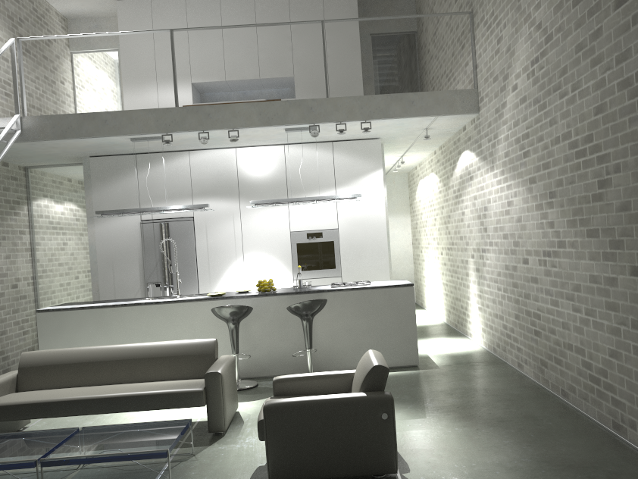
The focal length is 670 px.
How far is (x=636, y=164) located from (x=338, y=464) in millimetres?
2684

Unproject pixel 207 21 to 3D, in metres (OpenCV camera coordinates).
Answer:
(-1.95, -3.81, 11.93)

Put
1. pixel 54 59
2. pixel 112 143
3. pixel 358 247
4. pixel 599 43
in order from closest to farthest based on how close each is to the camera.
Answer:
pixel 599 43, pixel 112 143, pixel 358 247, pixel 54 59

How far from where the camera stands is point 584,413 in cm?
531

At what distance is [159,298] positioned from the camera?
8.67m

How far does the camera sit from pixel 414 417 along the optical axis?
5.62 m

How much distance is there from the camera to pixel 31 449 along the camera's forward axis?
461 centimetres

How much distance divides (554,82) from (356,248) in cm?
463

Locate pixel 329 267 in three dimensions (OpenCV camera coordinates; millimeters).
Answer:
(161, 414, 9756)

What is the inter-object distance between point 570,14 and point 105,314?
229 inches

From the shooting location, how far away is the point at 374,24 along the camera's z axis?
1271 centimetres

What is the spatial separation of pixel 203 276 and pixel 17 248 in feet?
9.10

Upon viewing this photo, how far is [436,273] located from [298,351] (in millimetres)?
5051

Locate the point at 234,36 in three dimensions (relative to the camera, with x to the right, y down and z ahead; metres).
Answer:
(-1.48, -3.57, 11.92)

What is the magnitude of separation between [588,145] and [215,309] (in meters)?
4.16

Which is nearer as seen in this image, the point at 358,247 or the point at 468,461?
the point at 468,461

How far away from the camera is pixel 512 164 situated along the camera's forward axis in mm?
6967

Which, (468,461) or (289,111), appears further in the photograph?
(289,111)

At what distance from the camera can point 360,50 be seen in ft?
39.1

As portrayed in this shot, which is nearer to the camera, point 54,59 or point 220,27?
point 220,27

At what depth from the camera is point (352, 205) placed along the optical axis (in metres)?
9.76

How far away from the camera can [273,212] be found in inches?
385

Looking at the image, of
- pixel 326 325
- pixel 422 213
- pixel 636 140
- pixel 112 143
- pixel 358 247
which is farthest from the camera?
pixel 422 213
